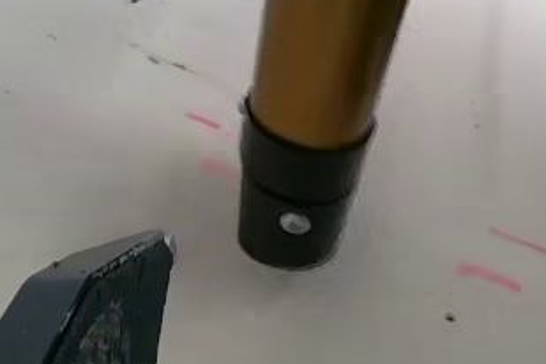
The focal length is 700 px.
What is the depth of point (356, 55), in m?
0.134
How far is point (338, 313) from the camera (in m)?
0.171
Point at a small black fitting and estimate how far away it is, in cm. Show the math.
Location: (297, 188)
Edge pixels: (243, 179), (348, 202)
Span in the image = sqrt((348 - 243)**2 + (202 - 179)**2) = 107 px
True span ~ 2.5 cm
Distance = focal length * true span / span in the image = 700 * 2.5 / 107 = 16.4 cm
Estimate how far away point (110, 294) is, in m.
0.077
